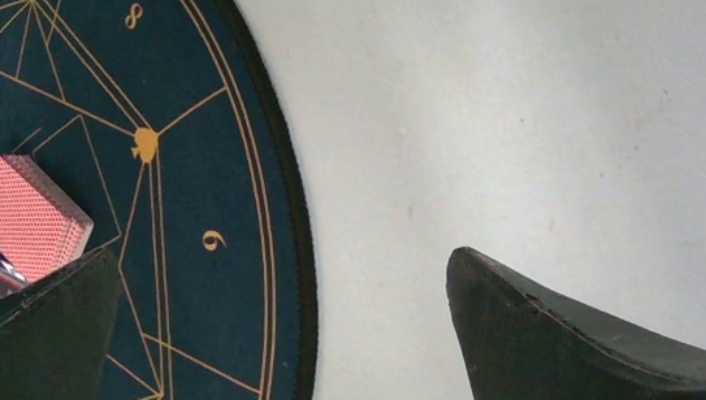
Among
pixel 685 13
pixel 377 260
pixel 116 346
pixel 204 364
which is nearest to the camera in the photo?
pixel 685 13

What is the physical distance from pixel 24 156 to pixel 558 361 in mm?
397

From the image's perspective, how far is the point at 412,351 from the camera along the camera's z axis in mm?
273

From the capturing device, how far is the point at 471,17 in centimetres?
25.1

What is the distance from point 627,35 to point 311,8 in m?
0.14

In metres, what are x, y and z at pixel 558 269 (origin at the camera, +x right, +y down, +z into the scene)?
(0.084, 0.029, 0.244)

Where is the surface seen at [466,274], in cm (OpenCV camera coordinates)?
(2.6, 1.7, 13.5)

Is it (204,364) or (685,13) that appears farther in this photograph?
(204,364)

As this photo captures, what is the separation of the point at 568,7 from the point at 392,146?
93mm

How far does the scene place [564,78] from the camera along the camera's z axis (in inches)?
9.37

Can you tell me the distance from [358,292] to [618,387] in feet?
0.69

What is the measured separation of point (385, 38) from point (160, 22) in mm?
142

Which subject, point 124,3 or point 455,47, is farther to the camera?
point 124,3

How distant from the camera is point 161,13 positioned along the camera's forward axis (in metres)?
0.32

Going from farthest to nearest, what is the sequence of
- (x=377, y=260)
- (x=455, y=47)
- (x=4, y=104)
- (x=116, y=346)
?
(x=4, y=104), (x=116, y=346), (x=377, y=260), (x=455, y=47)

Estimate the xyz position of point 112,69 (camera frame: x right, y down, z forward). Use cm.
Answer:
(-15.3, -8.3, 33.9)

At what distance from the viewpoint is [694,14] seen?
0.22 m

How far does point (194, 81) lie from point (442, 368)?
20.1cm

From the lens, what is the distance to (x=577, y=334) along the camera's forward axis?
0.297ft

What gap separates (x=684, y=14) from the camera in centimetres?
22.1

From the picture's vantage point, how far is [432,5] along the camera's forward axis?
258 mm

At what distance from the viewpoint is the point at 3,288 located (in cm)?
38.6
